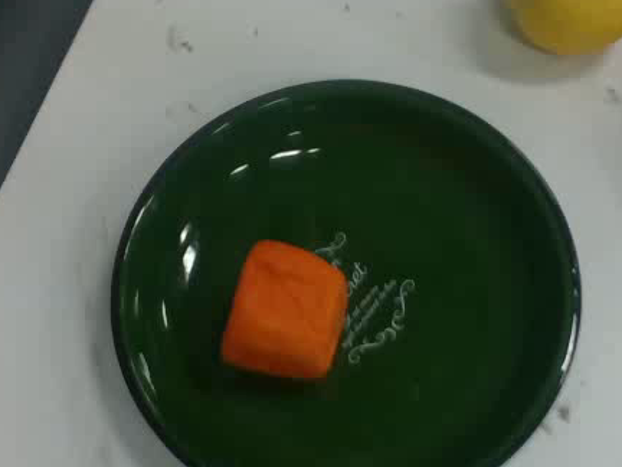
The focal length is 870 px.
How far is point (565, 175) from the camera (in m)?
0.450
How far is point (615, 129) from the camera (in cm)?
45.5
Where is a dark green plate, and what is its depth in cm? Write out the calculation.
Position in the image: (470, 273)
Edge pixels: (111, 300), (580, 300)
Span in the image = 580 - 111 = 469 px
Physical span ≈ 22.0 cm
Depth = focal length · physical span / span in the image = 870 · 22.0 / 469 = 40.8 cm
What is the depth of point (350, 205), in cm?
44.7
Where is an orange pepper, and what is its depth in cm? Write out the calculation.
Position in the image: (281, 310)
Edge pixels: (272, 374), (305, 249)
Span in the image = √((305 - 272)² + (374 - 249)²) = 129 px
Physical span ≈ 6.0 cm
Depth = focal length · physical span / span in the image = 870 · 6.0 / 129 = 40.5 cm
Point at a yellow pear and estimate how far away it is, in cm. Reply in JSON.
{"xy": [579, 10], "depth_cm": 43.0}
